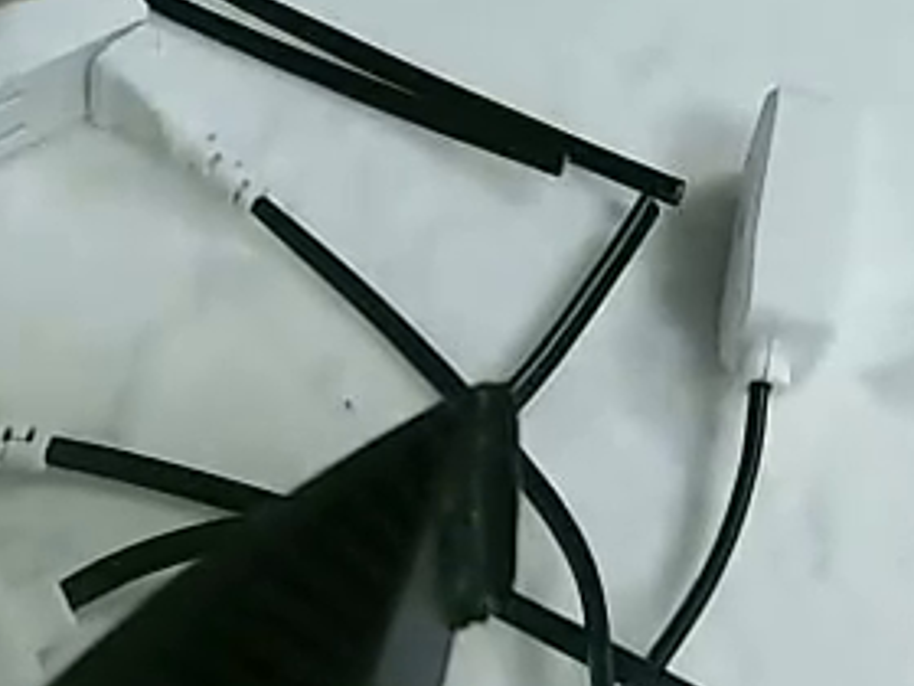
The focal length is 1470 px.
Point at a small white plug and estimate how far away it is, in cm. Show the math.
Pixel: (794, 230)
Opposite edges: (770, 380), (815, 96)
Size in the image = √((815 - 770)² + (380 - 96)²) = 288 px
Actual size ≈ 5.5 cm
Depth = focal length × actual size / size in the image = 1470 × 5.5 / 288 = 28.1 cm
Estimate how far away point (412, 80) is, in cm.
29.9
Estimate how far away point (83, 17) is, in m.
0.265
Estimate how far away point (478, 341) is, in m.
0.273
